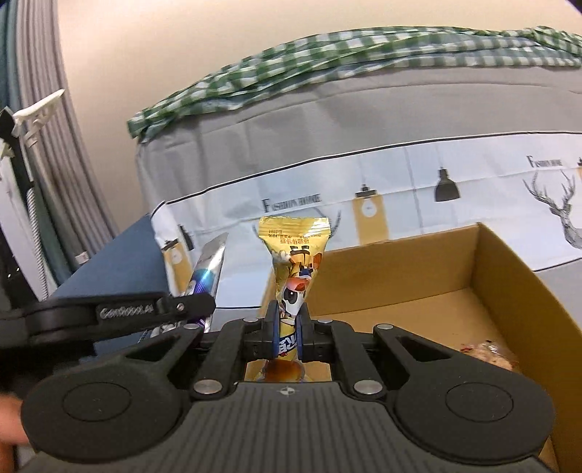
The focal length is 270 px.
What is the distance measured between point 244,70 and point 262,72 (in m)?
0.05

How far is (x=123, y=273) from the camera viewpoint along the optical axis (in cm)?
43.4

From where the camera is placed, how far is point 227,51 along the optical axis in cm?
62.3

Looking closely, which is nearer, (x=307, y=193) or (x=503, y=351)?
(x=503, y=351)

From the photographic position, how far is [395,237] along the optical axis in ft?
1.68

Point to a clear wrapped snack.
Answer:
(491, 355)

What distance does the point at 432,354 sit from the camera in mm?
73

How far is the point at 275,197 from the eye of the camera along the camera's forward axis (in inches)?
22.40

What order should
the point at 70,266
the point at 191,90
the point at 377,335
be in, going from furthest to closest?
the point at 70,266 → the point at 191,90 → the point at 377,335

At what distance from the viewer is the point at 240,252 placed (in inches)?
23.53

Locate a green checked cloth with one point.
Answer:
(327, 62)

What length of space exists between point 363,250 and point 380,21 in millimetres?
675

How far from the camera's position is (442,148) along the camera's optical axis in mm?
465

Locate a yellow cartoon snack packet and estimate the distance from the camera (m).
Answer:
[295,262], 0.131 m

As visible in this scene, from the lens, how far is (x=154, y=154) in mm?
569

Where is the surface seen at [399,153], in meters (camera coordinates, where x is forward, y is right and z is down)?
(0.489, 0.221, -0.181)

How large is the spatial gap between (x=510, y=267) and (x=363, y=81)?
0.45 meters

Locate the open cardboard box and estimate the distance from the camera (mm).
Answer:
(509, 277), 233 mm

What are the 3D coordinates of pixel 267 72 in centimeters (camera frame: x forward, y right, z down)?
(49.7, -4.6, -36.7)

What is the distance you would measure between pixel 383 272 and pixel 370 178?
0.803 ft

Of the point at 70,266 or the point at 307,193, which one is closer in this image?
the point at 307,193
